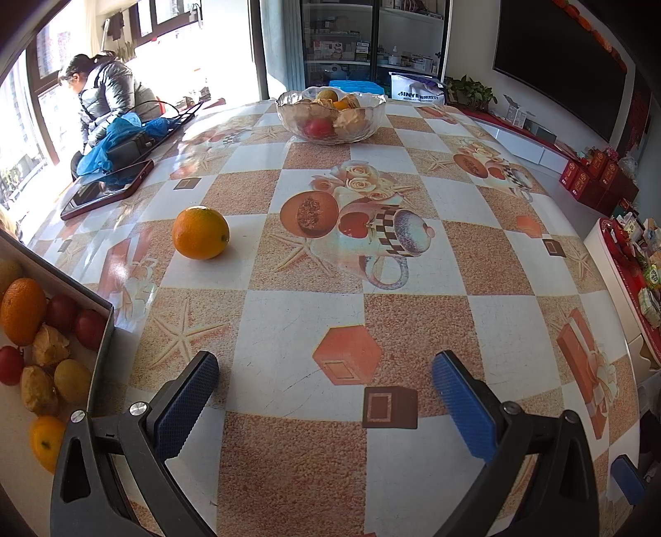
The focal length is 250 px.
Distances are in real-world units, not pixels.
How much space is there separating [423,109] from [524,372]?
435 millimetres

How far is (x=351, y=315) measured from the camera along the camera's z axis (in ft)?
0.417

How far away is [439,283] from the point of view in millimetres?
139

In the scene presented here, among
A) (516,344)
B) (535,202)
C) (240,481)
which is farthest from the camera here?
(535,202)

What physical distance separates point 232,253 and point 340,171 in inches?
4.75

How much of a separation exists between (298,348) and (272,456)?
0.172 ft

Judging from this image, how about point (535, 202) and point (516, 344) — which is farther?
point (535, 202)

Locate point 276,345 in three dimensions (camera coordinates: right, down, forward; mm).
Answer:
(-23, 30, 118)

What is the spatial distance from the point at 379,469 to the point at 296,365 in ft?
0.200

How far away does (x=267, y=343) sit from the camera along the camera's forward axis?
0.118 m

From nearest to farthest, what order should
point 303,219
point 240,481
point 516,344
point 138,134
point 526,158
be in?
point 240,481, point 516,344, point 303,219, point 138,134, point 526,158

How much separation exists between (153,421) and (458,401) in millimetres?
107

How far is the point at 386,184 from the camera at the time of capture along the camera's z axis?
19.7 cm

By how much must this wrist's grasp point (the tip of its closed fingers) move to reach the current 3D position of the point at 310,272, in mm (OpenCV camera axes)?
(-8, -41, 13)

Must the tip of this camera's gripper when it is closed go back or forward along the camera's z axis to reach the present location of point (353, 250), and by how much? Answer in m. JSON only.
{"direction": "forward", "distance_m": 0.022}

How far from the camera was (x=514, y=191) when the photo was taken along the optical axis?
7.91 inches

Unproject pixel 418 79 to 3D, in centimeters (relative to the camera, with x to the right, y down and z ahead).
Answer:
(55.9, -120.3, 107.2)

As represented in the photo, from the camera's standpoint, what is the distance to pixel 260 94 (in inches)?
42.18

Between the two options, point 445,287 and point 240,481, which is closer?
point 240,481

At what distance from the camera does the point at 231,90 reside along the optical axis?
94.3cm

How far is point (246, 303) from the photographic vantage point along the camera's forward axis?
0.131m

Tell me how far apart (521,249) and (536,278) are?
0.093 feet

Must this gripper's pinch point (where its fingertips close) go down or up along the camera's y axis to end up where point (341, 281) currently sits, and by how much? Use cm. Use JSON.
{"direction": "up", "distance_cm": 3.5}

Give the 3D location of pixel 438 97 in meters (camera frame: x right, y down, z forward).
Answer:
(0.664, -1.081, 1.082)

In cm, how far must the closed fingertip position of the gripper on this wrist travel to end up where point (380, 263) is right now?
5.9

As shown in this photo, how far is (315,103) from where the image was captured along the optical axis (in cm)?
20.4

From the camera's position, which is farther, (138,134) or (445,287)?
(138,134)
